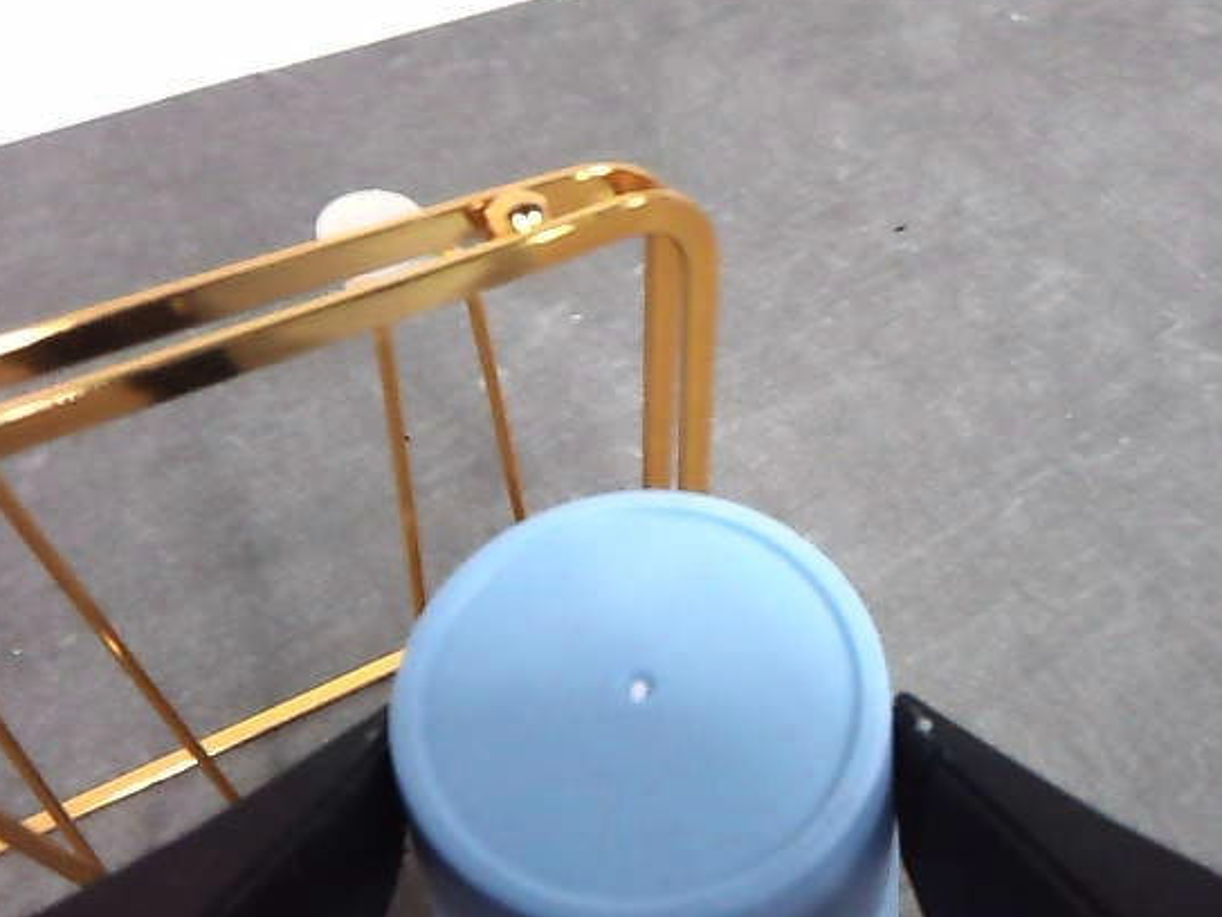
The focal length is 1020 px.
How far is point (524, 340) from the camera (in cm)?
38.8
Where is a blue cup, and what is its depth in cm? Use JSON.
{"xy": [641, 722], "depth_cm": 10.5}
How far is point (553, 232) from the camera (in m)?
0.129
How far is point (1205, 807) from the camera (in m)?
0.262
